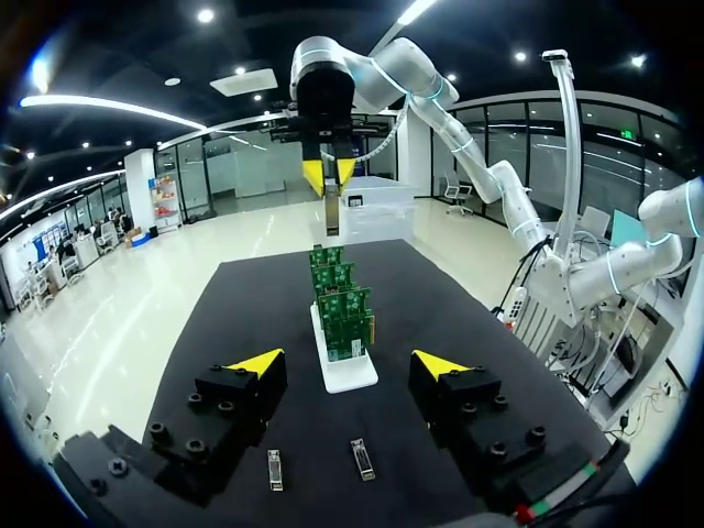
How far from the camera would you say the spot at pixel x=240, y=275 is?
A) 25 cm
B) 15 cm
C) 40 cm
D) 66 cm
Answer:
D) 66 cm
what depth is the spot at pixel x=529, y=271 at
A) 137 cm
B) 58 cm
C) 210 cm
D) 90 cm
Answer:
B) 58 cm
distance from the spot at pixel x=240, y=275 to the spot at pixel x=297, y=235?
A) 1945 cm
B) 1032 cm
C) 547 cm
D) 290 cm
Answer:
D) 290 cm
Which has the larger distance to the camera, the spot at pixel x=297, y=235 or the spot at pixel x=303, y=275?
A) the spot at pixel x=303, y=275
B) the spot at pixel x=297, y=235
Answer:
B) the spot at pixel x=297, y=235
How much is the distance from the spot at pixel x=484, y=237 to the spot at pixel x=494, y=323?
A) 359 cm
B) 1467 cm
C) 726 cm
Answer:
A) 359 cm
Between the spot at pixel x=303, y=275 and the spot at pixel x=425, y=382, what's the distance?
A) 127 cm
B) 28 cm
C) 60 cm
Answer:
C) 60 cm
